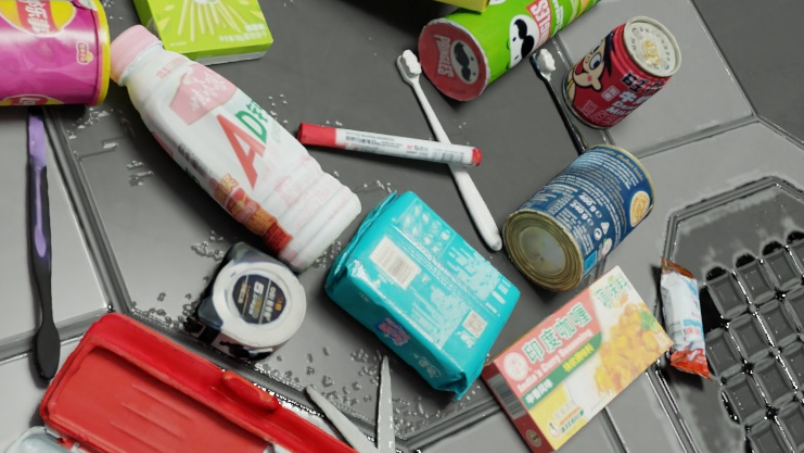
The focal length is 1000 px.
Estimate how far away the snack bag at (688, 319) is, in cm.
83.0
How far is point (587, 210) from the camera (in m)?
0.754
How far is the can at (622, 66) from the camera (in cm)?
87.8
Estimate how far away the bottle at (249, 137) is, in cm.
67.7
